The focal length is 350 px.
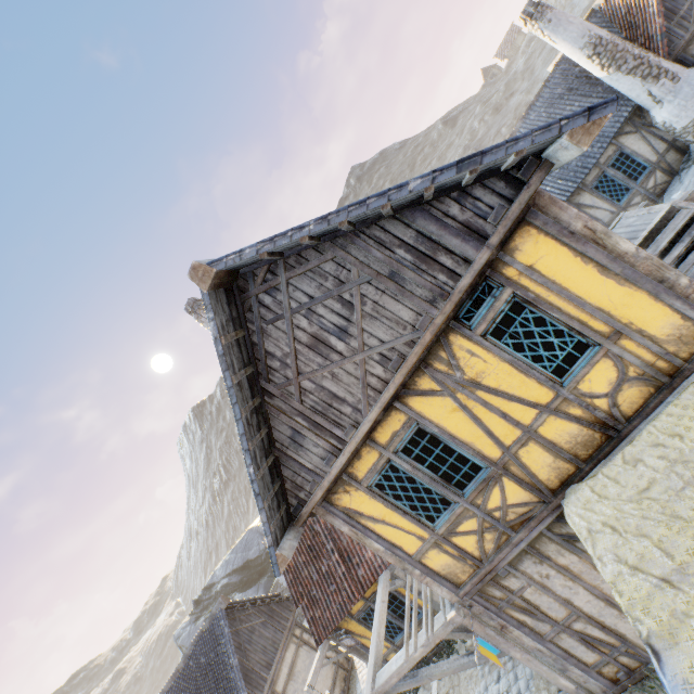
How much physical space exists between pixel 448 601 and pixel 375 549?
5.46 ft

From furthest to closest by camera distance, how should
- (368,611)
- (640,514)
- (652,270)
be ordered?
(368,611) > (652,270) > (640,514)

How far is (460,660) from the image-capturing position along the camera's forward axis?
634 cm

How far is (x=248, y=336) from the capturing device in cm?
513

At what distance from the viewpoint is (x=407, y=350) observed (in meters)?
4.75

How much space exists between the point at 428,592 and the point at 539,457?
12.9 feet

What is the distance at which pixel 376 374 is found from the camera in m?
4.93

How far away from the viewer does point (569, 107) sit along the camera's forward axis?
13.8m

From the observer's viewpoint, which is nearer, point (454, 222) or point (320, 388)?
point (454, 222)

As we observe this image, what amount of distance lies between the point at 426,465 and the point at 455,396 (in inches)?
49.0

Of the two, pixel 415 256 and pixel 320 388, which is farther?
pixel 320 388

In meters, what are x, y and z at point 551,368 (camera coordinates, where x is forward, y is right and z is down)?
(4.68, 2.76, 0.29)

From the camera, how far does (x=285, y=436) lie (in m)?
5.48

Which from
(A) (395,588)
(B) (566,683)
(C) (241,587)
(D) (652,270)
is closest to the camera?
(D) (652,270)

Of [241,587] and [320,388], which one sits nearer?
[320,388]

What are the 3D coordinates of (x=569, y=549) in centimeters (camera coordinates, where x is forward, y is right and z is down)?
(526, 338, 307)

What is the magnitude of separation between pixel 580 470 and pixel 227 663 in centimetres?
1438

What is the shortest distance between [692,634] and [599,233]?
3989mm

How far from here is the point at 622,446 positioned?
4.57 metres

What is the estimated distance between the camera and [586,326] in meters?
4.47

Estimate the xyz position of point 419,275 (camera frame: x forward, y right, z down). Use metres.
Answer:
(4.45, 0.92, -0.91)

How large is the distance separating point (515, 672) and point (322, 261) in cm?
967

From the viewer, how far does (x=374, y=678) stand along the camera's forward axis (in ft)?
22.9
